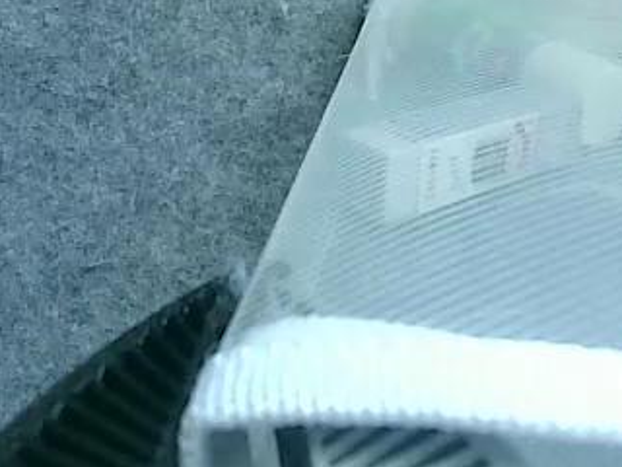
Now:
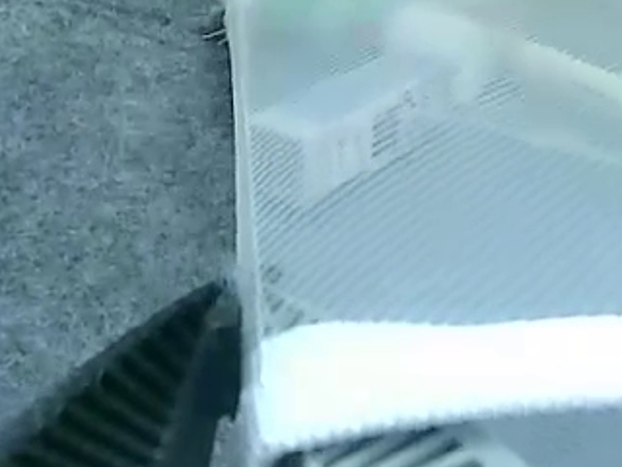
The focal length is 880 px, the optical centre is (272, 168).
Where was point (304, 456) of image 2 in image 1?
on the gripper
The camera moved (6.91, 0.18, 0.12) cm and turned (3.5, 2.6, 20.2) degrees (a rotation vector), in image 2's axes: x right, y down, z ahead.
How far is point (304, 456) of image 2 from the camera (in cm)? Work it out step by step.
Same point in image 1: it moves with the camera, so can't triangulate
Depth by eye ≈ 9.5 cm
